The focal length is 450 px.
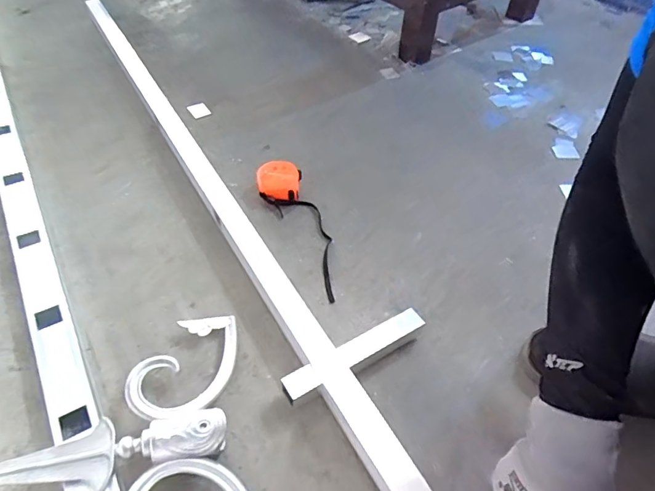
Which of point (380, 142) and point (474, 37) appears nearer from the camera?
point (380, 142)

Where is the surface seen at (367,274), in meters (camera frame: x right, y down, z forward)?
(0.053, 0.038, 0.600)

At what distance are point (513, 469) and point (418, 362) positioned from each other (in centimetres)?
15.8

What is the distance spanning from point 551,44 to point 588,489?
3.504 feet

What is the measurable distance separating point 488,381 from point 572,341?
0.547 ft

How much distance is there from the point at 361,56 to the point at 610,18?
73.5 centimetres

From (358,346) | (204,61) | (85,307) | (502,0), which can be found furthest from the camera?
(502,0)

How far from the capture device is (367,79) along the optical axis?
976 millimetres

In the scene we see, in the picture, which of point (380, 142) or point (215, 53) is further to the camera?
point (215, 53)

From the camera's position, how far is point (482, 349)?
20.98 inches

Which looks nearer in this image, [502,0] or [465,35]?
[465,35]

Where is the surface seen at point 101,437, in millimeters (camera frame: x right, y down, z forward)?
(-208, 177, 418)

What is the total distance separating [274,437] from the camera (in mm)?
459

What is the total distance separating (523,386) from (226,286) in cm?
37.1

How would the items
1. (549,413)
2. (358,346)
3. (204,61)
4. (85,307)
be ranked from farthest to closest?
(204,61) > (85,307) > (358,346) > (549,413)

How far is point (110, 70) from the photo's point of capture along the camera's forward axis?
2.988ft

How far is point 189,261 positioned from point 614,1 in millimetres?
1412

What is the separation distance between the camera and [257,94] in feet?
2.85

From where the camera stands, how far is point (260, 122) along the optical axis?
84.2cm

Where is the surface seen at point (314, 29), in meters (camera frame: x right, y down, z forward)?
(-0.032, -0.550, 1.150)

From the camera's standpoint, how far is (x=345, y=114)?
893mm

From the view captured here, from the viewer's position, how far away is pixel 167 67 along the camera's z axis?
3.326 ft

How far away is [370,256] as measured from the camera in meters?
0.62
